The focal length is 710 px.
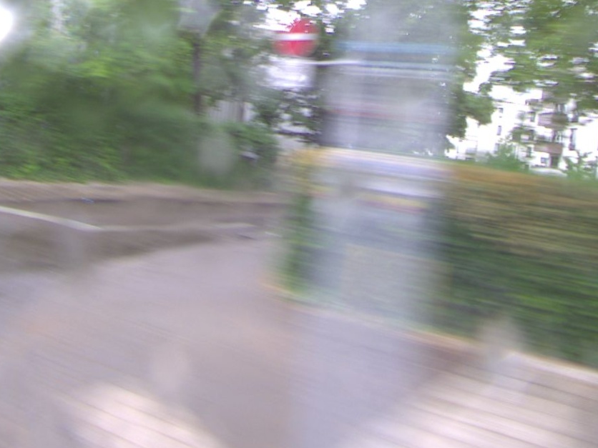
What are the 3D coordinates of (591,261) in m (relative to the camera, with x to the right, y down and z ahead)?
(2.42, 0.29, 5.88)

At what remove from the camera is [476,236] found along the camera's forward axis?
6.32 meters

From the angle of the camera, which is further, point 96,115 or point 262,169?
point 262,169

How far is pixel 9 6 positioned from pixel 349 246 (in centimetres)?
1321

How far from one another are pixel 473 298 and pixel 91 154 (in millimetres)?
14543

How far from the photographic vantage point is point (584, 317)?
592cm

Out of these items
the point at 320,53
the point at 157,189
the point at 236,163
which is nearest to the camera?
the point at 157,189

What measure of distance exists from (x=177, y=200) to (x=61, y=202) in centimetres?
394

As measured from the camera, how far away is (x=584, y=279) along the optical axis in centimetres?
587

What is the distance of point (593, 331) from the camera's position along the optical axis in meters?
5.90

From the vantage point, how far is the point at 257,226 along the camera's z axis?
1480 cm

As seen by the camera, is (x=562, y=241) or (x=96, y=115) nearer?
(x=562, y=241)

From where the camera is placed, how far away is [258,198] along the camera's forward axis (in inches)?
916

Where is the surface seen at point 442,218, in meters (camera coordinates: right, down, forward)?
(1.30, -0.05, 6.44)

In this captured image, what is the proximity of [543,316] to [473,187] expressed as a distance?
3.96 ft

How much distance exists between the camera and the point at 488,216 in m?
6.25

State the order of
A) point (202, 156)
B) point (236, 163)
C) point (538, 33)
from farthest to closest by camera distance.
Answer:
point (236, 163) → point (202, 156) → point (538, 33)

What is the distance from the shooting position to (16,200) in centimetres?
1503

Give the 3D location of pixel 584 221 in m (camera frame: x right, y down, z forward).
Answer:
(2.37, -0.02, 5.86)

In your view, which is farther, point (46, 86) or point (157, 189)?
point (157, 189)

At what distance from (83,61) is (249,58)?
27.8 ft

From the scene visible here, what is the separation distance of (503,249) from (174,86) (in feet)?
59.7

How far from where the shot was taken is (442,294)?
6.55 metres
